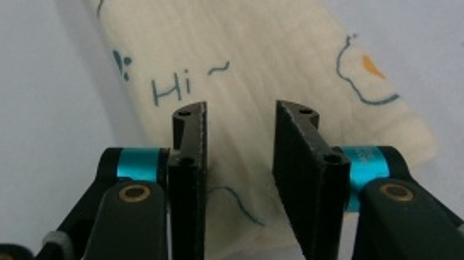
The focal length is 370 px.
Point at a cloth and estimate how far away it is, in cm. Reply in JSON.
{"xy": [226, 38], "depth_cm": 12.4}
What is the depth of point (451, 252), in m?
0.050
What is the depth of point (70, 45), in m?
0.151
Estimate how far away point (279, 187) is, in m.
0.092
